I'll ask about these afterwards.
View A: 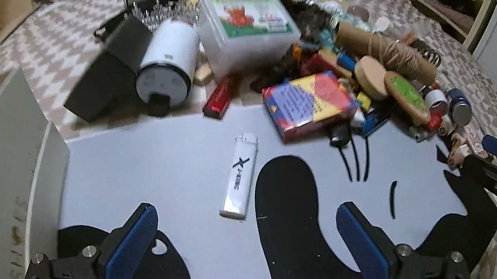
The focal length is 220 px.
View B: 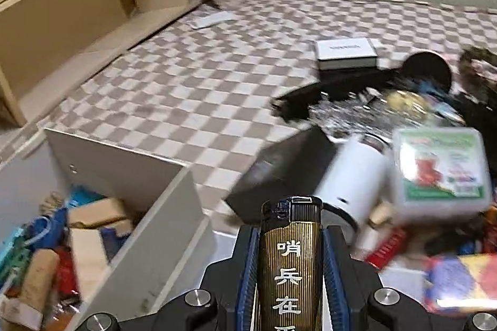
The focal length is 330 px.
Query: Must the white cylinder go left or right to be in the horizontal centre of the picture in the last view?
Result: left
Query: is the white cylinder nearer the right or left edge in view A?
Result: left
